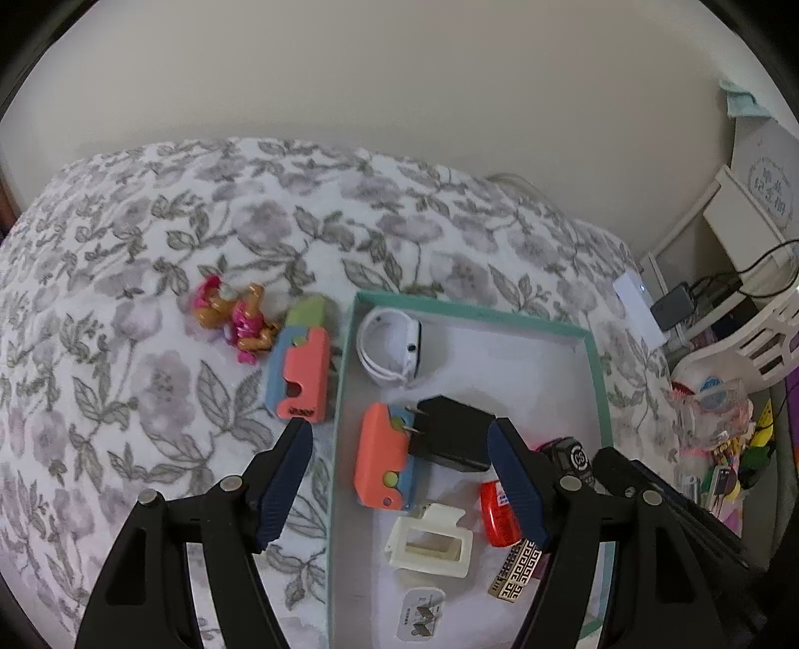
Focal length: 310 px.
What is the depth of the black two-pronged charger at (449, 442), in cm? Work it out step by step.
Real span ≈ 4.2 cm
Edge pixels: (443, 465), (462, 402)
Span in pixels = √((462 - 443)² + (465 - 402)²) = 66 px
Distance = focal length · real span / span in pixels = 310 · 4.2 / 66 = 19.7 cm
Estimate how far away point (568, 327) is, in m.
0.26
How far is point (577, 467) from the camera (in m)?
0.18
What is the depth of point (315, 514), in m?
0.18
